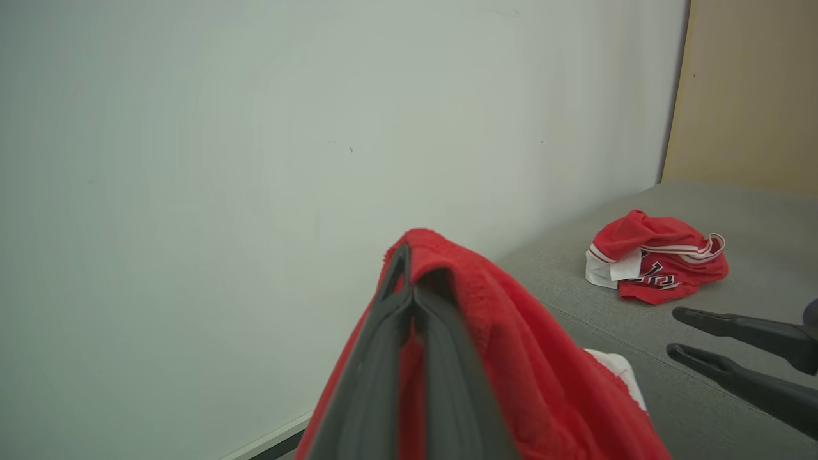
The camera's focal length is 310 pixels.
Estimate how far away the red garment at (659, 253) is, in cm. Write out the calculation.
Physical size ≈ 14.0 cm
Endpoints: (649, 302), (668, 217)
Apparent size = sqrt((668 - 649)^2 + (302 - 217)^2) = 87 px
Distance = focal length * physical size / apparent size = 310 * 14.0 / 87 = 49.9 cm
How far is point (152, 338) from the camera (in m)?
0.456
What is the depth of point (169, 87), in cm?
38.9
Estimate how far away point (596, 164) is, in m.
1.023
